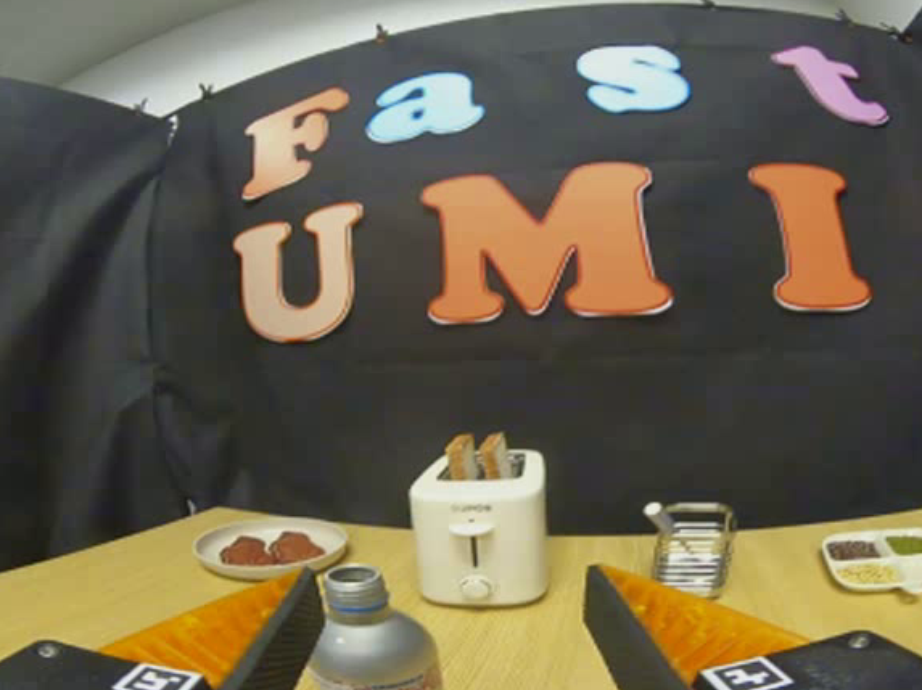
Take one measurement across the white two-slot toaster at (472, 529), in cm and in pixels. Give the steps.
Actual size ≈ 12.2 cm
Edges: (414, 531), (546, 527)
Size in the image = sqrt((546 - 414)^2 + (531 - 527)^2) = 132 px
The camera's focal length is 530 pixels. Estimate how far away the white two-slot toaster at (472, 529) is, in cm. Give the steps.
Depth = focal length * actual size / size in the image = 530 * 12.2 / 132 = 49.0 cm
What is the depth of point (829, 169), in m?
0.549
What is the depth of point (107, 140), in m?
0.817
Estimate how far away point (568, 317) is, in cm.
72.1
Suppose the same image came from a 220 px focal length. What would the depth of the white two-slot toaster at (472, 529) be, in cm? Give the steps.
Depth = focal length * actual size / size in the image = 220 * 12.2 / 132 = 20.3 cm
